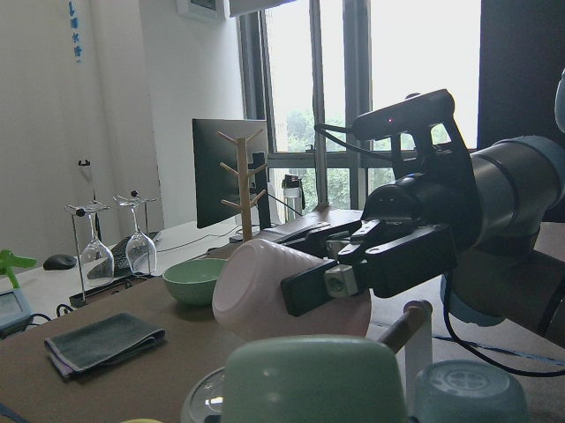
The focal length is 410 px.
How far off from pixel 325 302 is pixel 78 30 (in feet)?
8.718

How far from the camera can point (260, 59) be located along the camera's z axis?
3.172 metres

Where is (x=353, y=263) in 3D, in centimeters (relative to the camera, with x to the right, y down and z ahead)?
(4.1, 2.9, 23.9)

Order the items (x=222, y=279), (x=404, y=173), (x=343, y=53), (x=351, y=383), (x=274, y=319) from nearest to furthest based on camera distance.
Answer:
1. (x=351, y=383)
2. (x=274, y=319)
3. (x=222, y=279)
4. (x=404, y=173)
5. (x=343, y=53)

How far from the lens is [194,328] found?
25.86 inches

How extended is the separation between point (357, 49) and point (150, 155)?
153.0cm

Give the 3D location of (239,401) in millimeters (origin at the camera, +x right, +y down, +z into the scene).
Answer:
(-14, 60, 131)

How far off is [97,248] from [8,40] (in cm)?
204.4

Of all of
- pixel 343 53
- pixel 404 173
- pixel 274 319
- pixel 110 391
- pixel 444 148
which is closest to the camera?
pixel 274 319

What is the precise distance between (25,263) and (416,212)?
1263 mm

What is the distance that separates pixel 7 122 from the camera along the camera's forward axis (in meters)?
2.378

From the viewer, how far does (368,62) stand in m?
2.772

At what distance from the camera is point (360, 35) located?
2.759 metres

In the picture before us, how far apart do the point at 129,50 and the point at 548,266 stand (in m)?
2.503

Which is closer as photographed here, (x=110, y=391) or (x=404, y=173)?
(x=404, y=173)

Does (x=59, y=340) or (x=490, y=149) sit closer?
(x=490, y=149)

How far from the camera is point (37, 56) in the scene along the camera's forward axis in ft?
8.172

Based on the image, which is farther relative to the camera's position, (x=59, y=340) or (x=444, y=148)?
(x=59, y=340)

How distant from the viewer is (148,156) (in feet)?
8.112

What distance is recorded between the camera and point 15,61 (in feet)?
7.843

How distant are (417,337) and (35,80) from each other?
2870 mm

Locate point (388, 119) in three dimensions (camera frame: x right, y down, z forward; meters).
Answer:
(0.084, -0.075, 0.325)

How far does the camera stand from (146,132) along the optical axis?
8.006ft
